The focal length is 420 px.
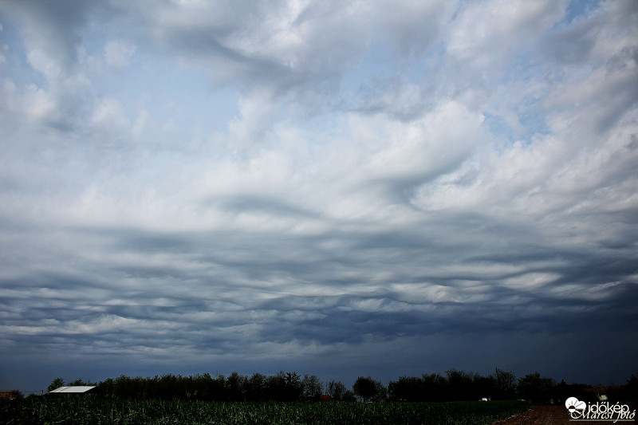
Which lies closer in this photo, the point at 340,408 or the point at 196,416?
the point at 196,416

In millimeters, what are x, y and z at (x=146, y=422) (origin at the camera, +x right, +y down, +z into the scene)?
(-12969, 15754, 31922)

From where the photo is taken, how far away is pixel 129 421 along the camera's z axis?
31672 millimetres

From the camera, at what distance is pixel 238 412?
41.5 meters

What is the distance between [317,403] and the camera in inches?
2387

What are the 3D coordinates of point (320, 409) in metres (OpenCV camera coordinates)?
(0.21, 21.12, 45.56)

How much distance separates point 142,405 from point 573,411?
2384 inches

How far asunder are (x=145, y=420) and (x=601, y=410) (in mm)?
73062

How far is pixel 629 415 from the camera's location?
192ft

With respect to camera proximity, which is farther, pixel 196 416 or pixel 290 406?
pixel 290 406

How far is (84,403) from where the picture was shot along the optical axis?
4394cm

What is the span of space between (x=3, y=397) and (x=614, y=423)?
214 ft

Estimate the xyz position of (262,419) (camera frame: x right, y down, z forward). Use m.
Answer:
(-4.92, 18.07, 37.19)

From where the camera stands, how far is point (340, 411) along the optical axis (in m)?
45.1

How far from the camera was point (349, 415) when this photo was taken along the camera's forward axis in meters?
43.1

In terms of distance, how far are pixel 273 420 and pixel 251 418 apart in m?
2.38

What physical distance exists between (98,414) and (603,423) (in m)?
55.0

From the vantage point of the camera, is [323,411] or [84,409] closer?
[84,409]

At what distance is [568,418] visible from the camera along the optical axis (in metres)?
64.9

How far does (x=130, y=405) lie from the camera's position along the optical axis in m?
43.9

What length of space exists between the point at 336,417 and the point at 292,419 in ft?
16.7
